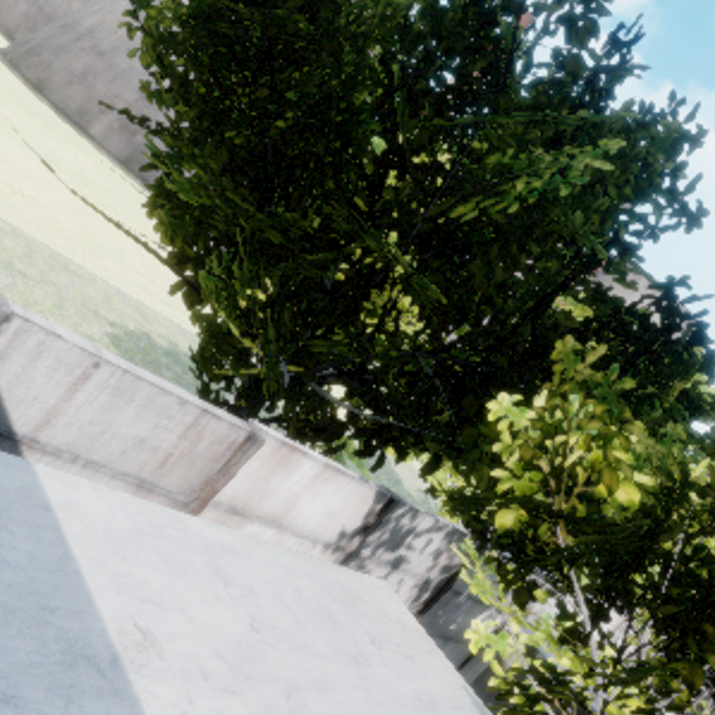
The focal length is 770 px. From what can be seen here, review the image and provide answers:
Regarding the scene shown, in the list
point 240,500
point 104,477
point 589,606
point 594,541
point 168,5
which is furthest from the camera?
point 168,5

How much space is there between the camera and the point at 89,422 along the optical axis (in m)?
6.09

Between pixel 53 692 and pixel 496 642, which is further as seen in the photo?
pixel 496 642

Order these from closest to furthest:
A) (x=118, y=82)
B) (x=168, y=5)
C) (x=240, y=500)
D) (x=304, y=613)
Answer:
(x=304, y=613) → (x=240, y=500) → (x=168, y=5) → (x=118, y=82)

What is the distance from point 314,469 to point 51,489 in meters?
4.52

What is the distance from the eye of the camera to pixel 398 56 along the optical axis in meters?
11.6

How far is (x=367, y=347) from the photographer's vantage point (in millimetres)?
9105

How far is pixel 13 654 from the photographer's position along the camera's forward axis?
278cm

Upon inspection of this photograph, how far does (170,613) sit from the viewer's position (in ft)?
12.7

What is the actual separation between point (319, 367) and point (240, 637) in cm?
628

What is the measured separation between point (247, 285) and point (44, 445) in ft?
11.9

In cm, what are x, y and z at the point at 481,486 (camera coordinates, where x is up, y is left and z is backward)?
(-117, -109, -691)

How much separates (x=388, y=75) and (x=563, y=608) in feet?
23.0

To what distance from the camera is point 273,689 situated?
3.99 m

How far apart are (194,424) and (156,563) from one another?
263cm

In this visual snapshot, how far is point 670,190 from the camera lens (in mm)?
9789

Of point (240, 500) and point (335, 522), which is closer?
point (240, 500)

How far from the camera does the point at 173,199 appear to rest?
29.3ft

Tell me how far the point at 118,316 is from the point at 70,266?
2.66 meters

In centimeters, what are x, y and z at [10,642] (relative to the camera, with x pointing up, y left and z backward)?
(-111, 136, -283)

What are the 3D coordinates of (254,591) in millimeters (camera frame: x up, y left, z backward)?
(-1531, 685, -4860)

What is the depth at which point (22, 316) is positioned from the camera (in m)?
5.24

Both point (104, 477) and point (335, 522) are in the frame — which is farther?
point (335, 522)
